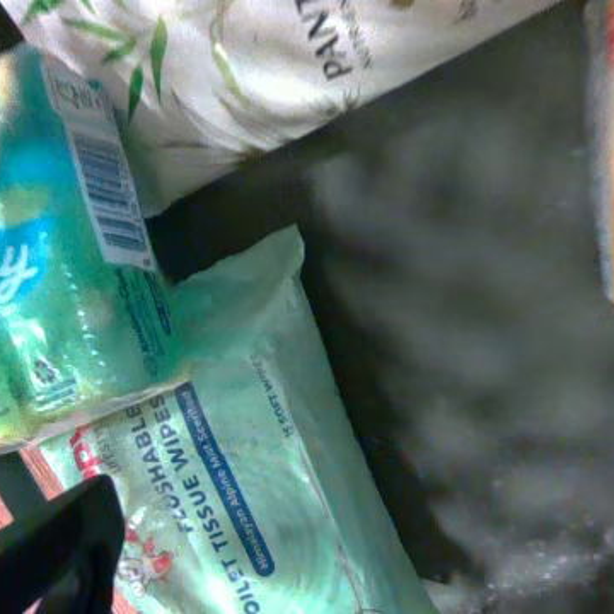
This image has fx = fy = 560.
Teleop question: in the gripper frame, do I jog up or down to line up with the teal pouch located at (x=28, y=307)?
Up
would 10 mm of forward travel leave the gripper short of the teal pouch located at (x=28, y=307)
yes
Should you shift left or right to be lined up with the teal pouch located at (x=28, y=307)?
Left!
